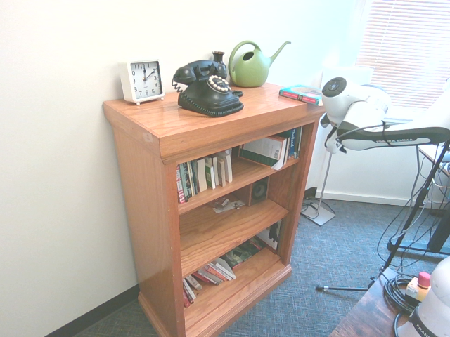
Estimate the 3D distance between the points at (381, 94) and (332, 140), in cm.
20.8
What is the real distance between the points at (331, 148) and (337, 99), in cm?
20.7
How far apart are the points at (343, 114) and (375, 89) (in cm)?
10.6
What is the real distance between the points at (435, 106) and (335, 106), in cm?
23.6
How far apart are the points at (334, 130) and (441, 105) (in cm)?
32.4
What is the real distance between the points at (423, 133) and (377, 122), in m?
0.130
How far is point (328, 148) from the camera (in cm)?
94.2
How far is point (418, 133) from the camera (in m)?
0.624
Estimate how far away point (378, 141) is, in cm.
70.2
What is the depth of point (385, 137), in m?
0.680
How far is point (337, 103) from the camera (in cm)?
77.9
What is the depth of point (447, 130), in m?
0.595
